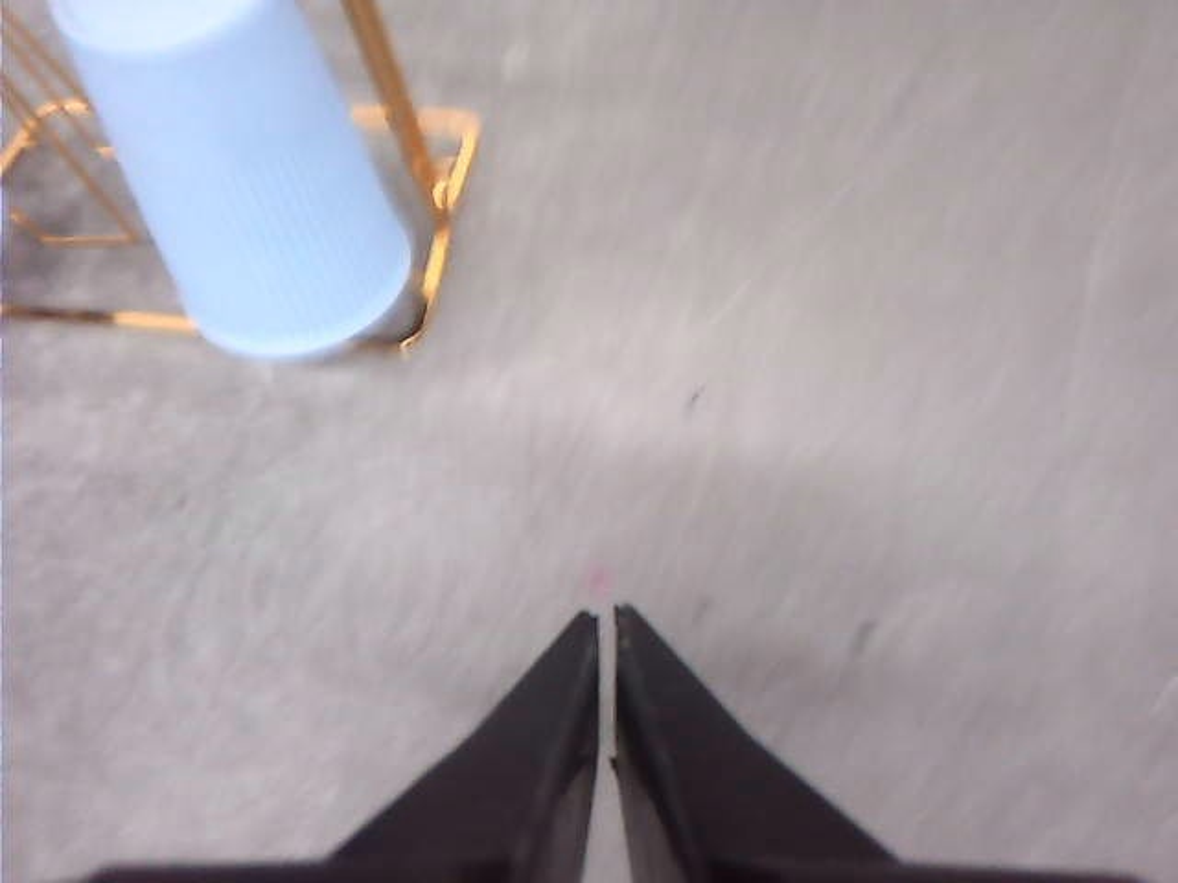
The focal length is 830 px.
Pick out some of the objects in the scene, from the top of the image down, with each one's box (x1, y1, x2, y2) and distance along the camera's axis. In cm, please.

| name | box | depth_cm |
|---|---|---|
| light blue cup | [52, 0, 410, 357] | 23.1 |
| gold wire rack | [0, 0, 480, 355] | 41.5 |

